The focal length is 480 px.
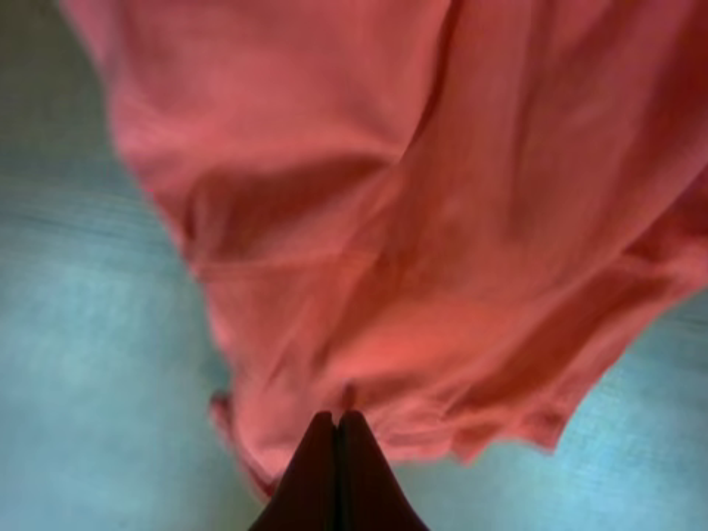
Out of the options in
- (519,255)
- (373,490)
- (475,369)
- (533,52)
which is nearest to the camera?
(373,490)

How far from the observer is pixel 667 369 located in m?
0.186

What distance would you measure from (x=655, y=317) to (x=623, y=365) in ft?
0.080

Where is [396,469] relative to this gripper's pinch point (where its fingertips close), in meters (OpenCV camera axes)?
(0.023, 0.065, 0.137)

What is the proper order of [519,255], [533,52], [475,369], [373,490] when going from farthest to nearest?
[475,369] → [519,255] → [533,52] → [373,490]

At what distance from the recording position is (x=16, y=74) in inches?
6.67

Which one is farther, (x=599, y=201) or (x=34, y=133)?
(x=34, y=133)

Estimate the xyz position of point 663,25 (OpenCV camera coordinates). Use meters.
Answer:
(0.088, -0.069, 0.138)

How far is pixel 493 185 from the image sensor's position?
6.40 inches

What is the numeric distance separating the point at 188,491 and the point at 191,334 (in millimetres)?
110

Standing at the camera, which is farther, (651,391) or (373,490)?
(651,391)

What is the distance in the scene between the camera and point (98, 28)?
15.9 centimetres

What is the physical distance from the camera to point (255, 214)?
6.81 inches

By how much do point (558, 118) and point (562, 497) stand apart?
17.4 cm

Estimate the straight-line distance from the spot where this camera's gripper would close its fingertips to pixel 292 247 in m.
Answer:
0.091

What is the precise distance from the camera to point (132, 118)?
0.540ft

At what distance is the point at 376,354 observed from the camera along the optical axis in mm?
190

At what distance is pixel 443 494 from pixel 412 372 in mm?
84

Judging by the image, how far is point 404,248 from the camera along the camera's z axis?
0.176 metres

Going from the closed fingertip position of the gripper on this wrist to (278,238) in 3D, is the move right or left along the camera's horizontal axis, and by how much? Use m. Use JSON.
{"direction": "left", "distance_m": 0.024}

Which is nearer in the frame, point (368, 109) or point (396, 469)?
point (368, 109)

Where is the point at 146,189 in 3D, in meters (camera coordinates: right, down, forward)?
(-0.078, -0.028, 0.177)

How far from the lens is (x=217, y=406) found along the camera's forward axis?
0.226 meters

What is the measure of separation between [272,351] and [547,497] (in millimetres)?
149

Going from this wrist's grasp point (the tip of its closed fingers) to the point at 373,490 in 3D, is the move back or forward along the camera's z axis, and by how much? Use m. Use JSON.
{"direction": "back", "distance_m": 0.032}

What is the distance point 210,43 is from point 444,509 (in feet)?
0.758

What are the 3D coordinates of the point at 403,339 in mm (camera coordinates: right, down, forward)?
(19, 29, 186)
